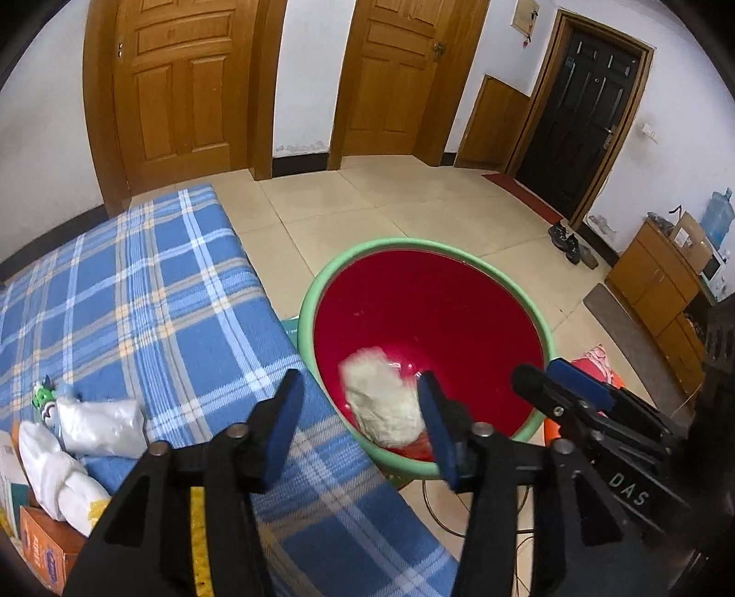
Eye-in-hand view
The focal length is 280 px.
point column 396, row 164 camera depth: 187.9 cm
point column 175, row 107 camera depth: 97.6 cm
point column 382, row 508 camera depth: 12.5 cm
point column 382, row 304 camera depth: 36.6 cm
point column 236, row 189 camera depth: 132.9 cm
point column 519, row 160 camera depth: 225.6 cm
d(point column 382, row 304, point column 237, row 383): 23.8 cm
